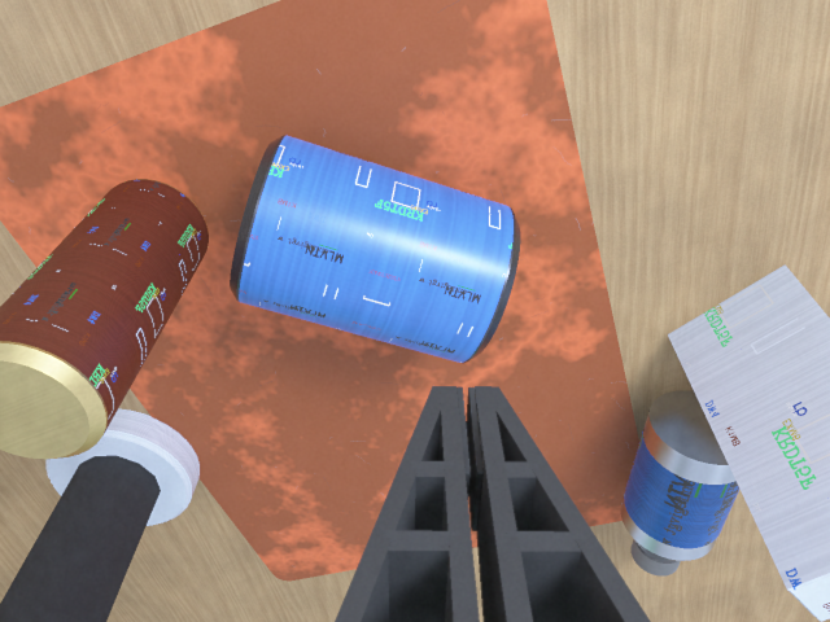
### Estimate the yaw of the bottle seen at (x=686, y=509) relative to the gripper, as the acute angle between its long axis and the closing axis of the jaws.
90°

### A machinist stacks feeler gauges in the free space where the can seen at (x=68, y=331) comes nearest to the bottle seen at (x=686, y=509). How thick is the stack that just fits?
25.1 cm

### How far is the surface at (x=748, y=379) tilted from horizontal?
90°

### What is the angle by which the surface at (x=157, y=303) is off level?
90°

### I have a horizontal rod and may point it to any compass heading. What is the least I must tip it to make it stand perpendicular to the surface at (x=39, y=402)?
90°

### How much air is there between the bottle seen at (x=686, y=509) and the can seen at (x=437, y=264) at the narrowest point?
12.1 cm

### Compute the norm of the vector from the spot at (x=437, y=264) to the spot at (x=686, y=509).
21.2 cm

